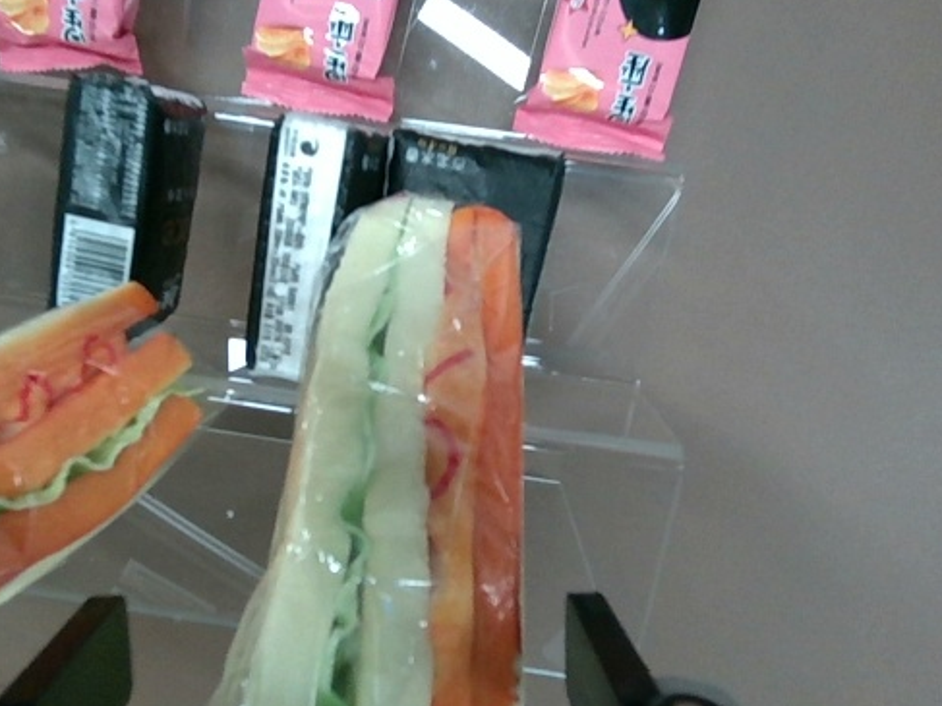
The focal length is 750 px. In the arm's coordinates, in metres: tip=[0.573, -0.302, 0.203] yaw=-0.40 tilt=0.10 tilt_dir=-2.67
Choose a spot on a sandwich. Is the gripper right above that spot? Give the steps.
Sandwich: pixel (393, 519)
Going straight down, the gripper lands at: (354, 601)
Error right in the picture ≈ 0.009 m
Error up in the picture ≈ 0.021 m
Picture right, in the arm's axes = (cos(yaw), sin(yaw)) = (cos(-0.40), sin(-0.40)) = (0.921, -0.389)
Picture up, in the arm's axes = (-sin(yaw), cos(yaw)) = (0.389, 0.921)
Move = error right × picture right + error up × picture up = 0.009 × (0.921, -0.389) + 0.021 × (0.389, 0.921) = (0.016, 0.016) m
Goal = tip + move = (0.573, -0.302) + (0.016, 0.016) = (0.589, -0.286) m
Distance to move = √(0.016² + 0.016²) = 0.023 m
Lined up (within 0.02 m)? 0.023 ≥ 0.02, so no
